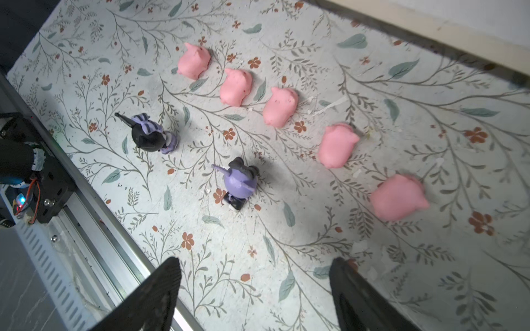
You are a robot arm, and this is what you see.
Is 90 millimetres more than the distance from the fingertips to the lavender-and-black toy at column 151, row 139? Answer in JSON.
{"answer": false}
